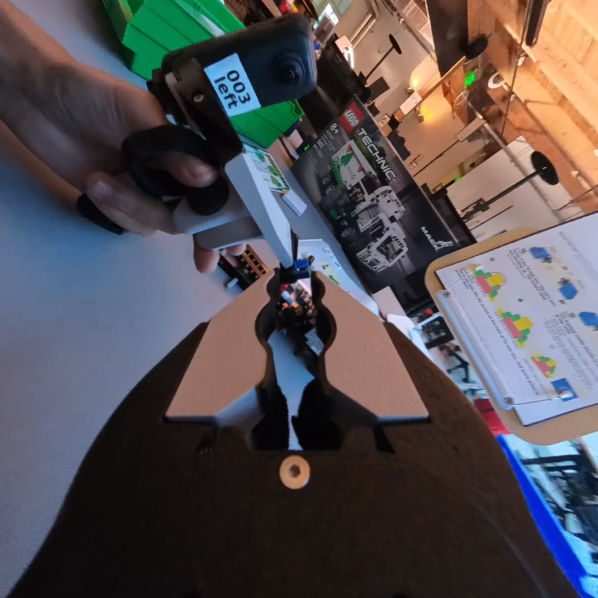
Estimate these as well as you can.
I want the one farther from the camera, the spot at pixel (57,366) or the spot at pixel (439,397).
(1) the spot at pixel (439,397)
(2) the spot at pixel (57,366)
(2) the spot at pixel (57,366)

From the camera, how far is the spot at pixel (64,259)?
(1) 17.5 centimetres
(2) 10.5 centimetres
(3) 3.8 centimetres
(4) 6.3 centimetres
(1) 17.5 centimetres

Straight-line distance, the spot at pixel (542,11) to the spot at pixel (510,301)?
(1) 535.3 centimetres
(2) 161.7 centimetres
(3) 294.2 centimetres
(1) 535.3 centimetres

